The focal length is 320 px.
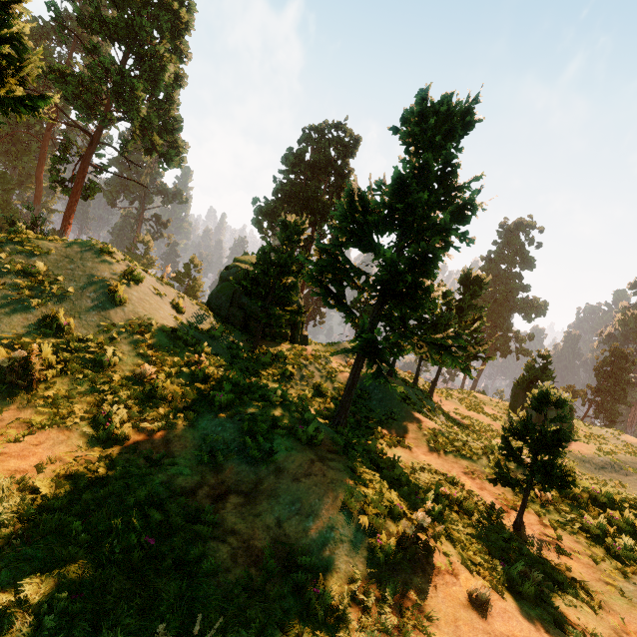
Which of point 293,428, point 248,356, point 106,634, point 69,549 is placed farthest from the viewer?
point 248,356

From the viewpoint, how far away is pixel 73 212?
1085 inches

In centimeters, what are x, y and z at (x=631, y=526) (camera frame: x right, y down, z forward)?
(800, 532, 816)

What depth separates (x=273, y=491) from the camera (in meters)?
5.82

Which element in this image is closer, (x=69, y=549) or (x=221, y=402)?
(x=69, y=549)

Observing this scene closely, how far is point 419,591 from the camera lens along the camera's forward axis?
481cm

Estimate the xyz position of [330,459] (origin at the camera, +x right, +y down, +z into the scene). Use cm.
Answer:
(27, 307, 695)

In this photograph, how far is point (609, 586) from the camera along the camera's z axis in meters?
6.49

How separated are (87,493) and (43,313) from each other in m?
5.65

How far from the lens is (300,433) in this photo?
7.16 metres

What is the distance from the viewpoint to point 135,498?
499 cm

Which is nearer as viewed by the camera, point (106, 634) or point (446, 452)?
point (106, 634)

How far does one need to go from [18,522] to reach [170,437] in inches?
106

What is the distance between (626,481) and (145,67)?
46291mm

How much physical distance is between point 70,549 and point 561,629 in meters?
7.42

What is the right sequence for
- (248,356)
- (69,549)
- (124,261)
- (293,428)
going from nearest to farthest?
(69,549), (293,428), (124,261), (248,356)

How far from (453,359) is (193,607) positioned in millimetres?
7961

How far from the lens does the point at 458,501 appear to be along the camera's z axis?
26.8 ft

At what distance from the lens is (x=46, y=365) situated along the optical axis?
6987 millimetres

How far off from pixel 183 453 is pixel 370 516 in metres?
3.82

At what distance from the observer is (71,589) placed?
11.6 feet

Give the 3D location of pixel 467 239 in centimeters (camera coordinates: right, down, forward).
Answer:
(403, -214, 862)

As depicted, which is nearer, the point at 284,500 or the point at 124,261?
the point at 284,500
